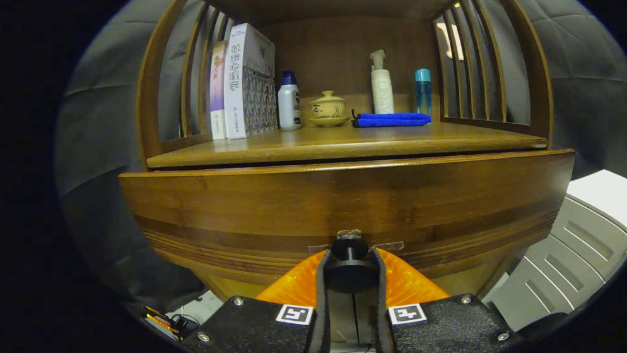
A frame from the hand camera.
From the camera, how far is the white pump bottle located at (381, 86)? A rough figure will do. Looks like 0.37 m.
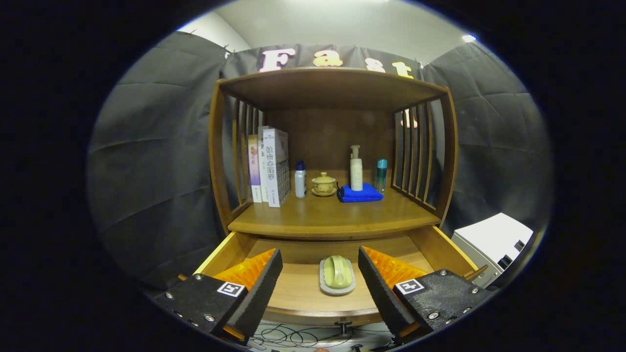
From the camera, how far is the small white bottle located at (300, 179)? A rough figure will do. Looks like 0.51 m.
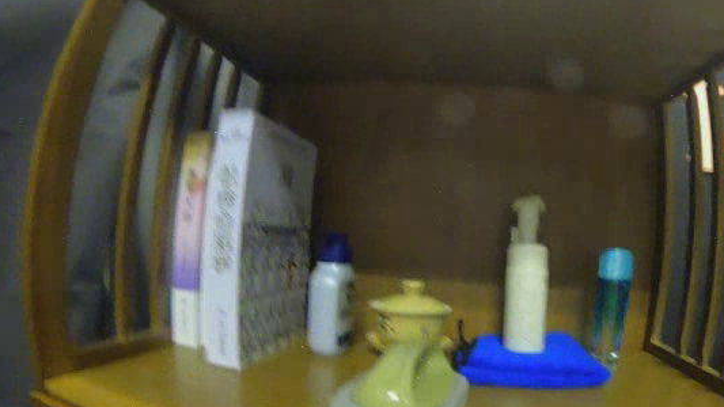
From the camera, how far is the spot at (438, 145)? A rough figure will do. Looks like 0.54 m.
